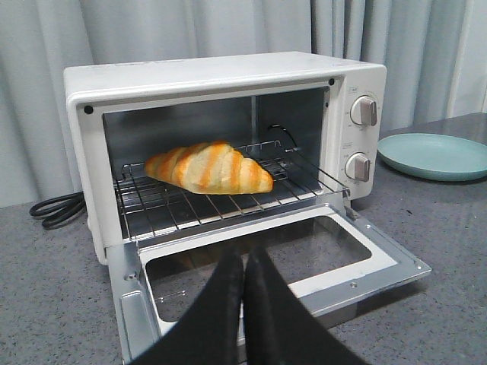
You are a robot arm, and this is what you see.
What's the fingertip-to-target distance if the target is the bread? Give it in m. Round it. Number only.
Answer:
0.29
